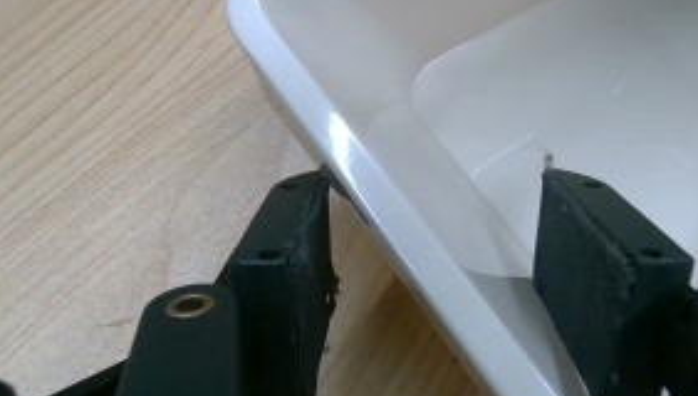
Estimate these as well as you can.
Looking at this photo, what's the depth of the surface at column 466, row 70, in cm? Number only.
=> 15.8
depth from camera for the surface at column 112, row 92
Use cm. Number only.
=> 15.8
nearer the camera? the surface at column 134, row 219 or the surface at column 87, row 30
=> surface at column 134, row 219
